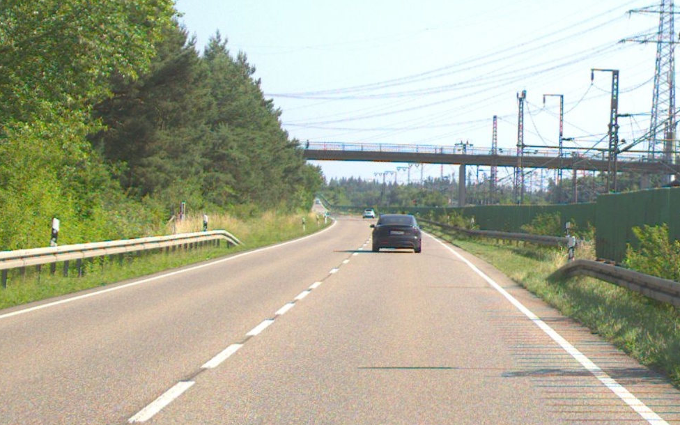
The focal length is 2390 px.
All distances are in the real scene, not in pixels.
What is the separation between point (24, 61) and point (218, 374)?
4679cm

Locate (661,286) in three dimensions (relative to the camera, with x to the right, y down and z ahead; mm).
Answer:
(4564, 1049, 33746)

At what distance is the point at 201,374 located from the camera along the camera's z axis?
21827 mm

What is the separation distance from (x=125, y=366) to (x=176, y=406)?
15.3 feet

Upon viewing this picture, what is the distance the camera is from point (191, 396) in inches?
755

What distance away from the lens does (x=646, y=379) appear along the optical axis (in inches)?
850

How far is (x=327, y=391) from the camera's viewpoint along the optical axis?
20.1 meters

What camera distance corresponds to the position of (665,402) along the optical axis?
62.7 feet

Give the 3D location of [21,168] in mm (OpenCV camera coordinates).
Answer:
(-7830, -1075, 59184)

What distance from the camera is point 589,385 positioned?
21005mm

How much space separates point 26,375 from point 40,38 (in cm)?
4506

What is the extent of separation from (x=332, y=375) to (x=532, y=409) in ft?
13.1

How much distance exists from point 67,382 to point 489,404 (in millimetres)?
4190

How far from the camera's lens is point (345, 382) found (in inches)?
824

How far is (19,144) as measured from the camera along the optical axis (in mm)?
61409

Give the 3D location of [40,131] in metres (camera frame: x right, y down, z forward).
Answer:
(-8.37, -2.26, 67.30)

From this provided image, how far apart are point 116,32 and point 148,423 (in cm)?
4827

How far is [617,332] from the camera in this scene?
29.6m
